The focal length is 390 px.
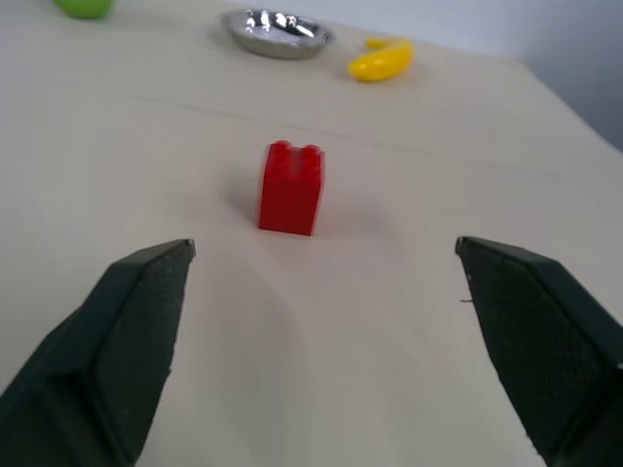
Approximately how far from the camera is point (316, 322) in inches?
6.65

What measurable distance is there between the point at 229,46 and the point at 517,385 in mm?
480

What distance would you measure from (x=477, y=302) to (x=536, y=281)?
0.023 meters

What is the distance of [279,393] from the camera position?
140 millimetres

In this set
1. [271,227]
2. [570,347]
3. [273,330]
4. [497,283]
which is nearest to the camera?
[570,347]

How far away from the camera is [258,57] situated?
44.5 cm

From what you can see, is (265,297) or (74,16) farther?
(74,16)

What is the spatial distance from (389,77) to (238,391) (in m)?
0.410

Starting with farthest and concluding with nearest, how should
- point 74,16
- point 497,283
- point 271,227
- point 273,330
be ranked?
point 74,16
point 271,227
point 273,330
point 497,283

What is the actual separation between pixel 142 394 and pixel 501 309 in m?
0.074

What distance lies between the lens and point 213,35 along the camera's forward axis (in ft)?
1.578

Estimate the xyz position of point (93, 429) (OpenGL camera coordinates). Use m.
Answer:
(-0.034, -0.031, -0.060)

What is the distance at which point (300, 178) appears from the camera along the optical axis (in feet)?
0.631

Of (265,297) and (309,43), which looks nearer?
(265,297)

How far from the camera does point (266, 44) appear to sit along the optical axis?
432 mm

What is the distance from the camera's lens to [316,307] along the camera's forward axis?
0.176 metres

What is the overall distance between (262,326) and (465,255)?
9.4cm

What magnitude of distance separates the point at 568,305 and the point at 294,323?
0.117 m

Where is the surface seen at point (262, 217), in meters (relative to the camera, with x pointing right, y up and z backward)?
(-0.024, 0.008, -0.209)

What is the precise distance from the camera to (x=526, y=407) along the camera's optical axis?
73mm

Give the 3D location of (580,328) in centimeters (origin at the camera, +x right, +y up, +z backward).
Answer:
(4.4, -1.5, -6.1)

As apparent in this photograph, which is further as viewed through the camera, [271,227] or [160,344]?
[271,227]

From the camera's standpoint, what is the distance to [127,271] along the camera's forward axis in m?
0.072
